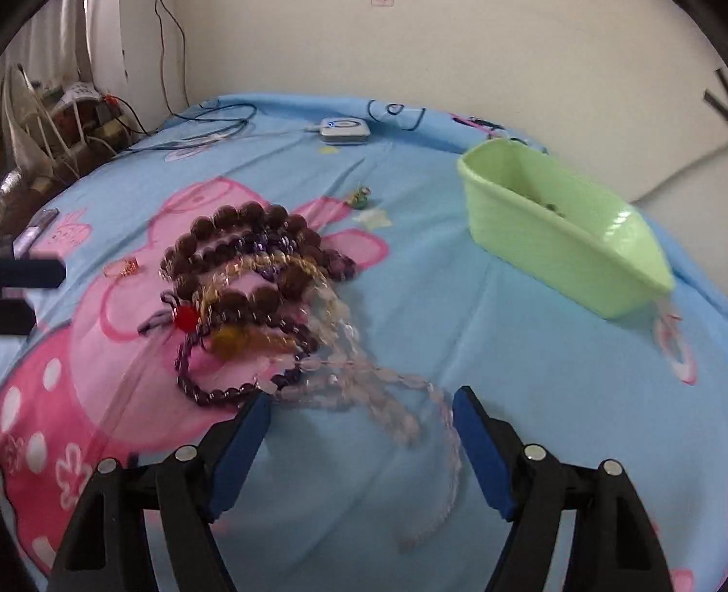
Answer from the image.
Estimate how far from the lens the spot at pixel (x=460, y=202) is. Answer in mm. 236 mm
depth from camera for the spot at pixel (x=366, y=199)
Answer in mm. 221 mm
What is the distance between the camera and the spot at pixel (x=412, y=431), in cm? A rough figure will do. 11 cm
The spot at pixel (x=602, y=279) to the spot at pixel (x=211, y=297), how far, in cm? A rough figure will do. 22 cm
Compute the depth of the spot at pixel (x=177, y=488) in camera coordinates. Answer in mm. 50 mm
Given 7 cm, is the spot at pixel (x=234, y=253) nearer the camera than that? no
